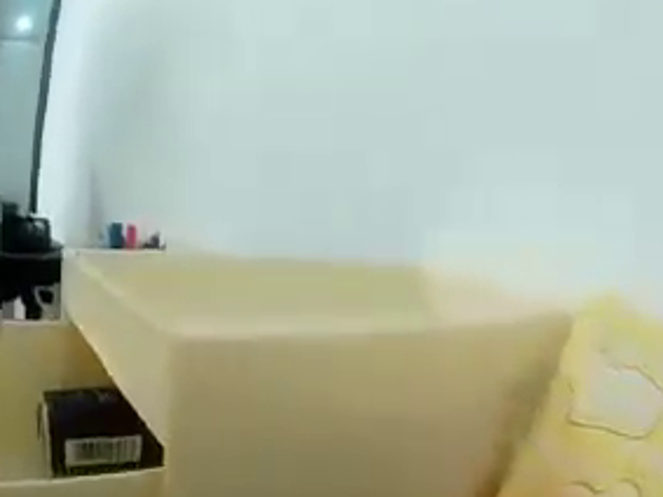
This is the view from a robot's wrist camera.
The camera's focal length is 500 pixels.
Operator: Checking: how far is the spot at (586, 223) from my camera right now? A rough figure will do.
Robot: Approx. 9 inches
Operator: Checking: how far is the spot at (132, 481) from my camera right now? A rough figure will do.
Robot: Approx. 3 inches
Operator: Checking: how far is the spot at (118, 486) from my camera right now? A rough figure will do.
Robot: Approx. 3 inches
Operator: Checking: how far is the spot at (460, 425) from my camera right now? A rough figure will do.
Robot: Approx. 6 inches
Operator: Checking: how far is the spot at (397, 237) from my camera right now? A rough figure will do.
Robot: Approx. 13 inches
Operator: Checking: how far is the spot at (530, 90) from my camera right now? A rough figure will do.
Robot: Approx. 10 inches
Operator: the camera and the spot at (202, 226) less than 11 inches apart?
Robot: No
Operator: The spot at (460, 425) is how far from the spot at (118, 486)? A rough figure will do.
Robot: Approx. 4 inches
